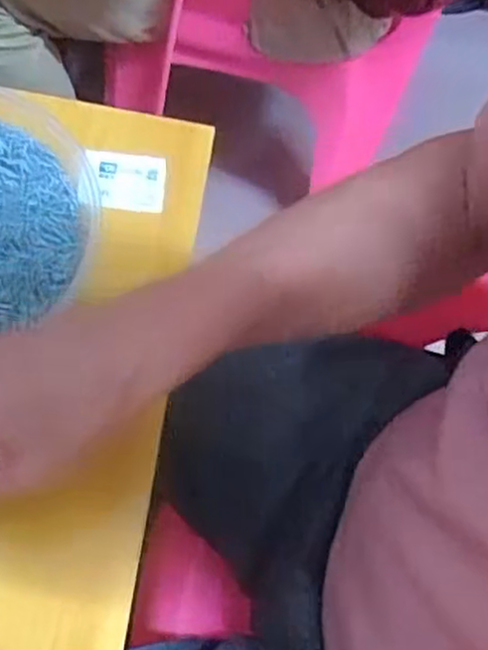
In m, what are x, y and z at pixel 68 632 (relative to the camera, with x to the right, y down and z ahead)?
(-0.090, 0.156, 0.343)

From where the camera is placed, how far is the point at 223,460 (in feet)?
1.722

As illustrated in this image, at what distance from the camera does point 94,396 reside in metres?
0.310

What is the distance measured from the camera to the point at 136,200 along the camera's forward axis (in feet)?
1.629

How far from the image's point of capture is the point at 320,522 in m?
0.479

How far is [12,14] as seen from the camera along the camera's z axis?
0.725 metres

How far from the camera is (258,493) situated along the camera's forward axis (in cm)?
50.6

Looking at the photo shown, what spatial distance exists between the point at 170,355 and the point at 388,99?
768 millimetres

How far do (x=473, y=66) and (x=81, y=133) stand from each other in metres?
1.291

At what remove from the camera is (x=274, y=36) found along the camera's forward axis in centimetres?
82.6

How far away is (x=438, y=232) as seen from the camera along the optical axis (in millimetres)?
393

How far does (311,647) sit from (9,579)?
7.92 inches

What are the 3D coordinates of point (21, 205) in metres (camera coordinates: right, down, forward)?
(-0.145, -0.077, 0.440)

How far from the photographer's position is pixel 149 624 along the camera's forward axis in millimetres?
533

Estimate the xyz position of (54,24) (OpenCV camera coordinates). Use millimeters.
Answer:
(-214, -335, 768)
